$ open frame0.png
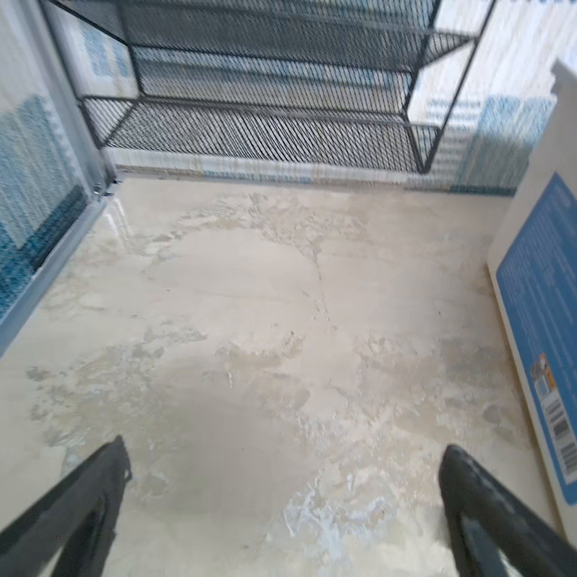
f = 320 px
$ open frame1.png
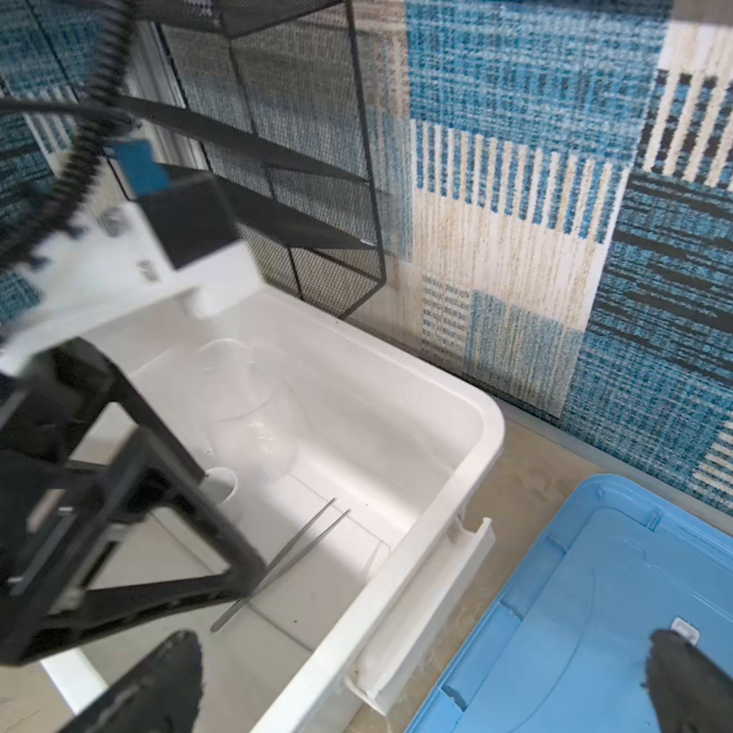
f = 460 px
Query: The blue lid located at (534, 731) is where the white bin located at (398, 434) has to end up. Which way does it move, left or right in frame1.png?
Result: right
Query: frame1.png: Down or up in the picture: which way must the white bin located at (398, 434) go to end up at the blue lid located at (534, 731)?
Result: down
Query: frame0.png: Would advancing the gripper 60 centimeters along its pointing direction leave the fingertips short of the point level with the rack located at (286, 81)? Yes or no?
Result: No.
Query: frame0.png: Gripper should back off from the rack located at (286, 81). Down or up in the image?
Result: down
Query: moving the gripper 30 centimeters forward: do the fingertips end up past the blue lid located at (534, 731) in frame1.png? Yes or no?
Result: Yes.
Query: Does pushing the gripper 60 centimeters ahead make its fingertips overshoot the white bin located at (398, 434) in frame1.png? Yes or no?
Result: Yes.
